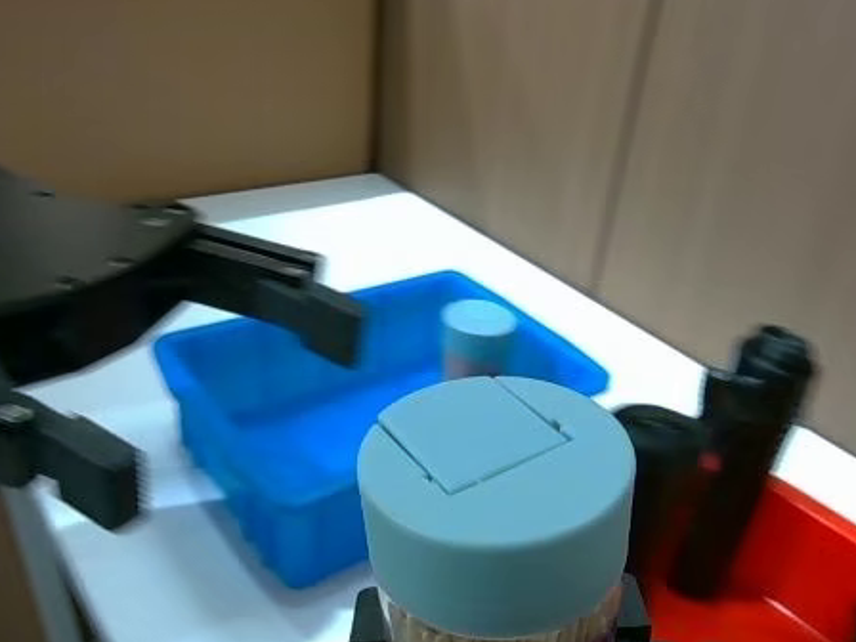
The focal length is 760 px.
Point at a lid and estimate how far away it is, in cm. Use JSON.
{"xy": [493, 478], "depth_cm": 11.9}
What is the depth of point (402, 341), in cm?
57.9
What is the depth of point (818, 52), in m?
0.512
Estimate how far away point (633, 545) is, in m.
0.289
